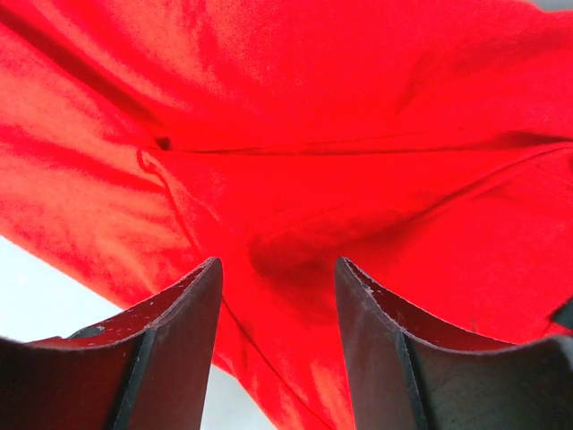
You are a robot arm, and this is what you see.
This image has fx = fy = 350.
From the wrist camera, does the red cloth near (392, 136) show up left or right of the gripper?
Answer: right
Tell me whether the jaws would still fall short of the red cloth once pushed 2 centimeters along their axis.
Answer: yes
